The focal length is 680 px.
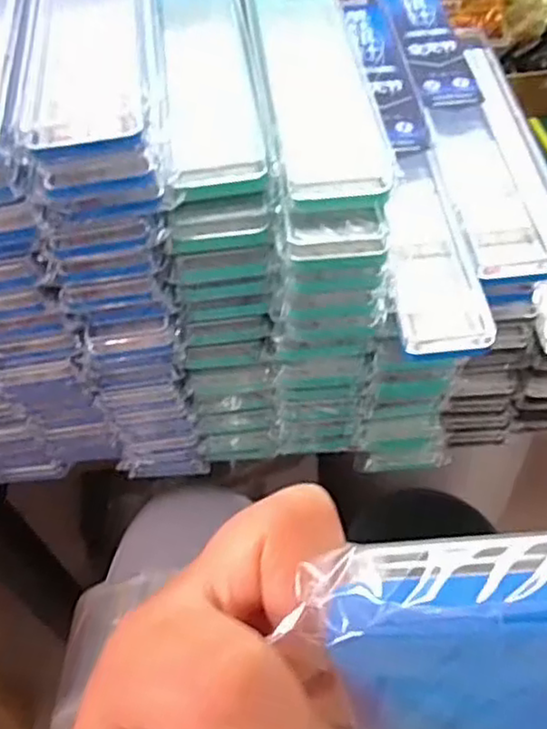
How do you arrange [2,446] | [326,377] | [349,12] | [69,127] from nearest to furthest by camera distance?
[69,127] < [326,377] < [2,446] < [349,12]

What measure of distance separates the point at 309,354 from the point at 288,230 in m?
0.10

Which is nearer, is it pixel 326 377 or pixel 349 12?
pixel 326 377

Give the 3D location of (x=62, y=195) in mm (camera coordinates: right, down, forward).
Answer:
(-103, -83, 338)

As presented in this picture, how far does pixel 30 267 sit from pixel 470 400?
1.036 feet

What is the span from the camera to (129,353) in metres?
0.44

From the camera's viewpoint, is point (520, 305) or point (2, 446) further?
point (2, 446)

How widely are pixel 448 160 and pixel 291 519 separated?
0.42 metres

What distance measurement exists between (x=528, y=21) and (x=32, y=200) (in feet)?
2.25

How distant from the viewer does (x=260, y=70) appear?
433 mm

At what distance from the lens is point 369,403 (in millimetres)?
481

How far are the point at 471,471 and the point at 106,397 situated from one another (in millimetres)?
657

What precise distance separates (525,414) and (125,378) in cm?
29.9

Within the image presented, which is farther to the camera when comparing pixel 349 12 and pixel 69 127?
pixel 349 12

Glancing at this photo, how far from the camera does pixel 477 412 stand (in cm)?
51.0

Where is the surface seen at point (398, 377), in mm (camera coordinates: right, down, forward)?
(86, 9, 465)

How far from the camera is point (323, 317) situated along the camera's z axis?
1.353 feet

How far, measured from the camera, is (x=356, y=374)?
44.7 centimetres

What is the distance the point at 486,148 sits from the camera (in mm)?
507

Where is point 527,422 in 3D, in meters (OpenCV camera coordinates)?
(0.197, 0.045, 0.521)

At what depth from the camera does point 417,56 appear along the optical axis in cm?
58.2

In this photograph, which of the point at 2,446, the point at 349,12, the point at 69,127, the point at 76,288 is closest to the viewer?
the point at 69,127

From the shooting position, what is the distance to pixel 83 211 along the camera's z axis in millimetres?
349
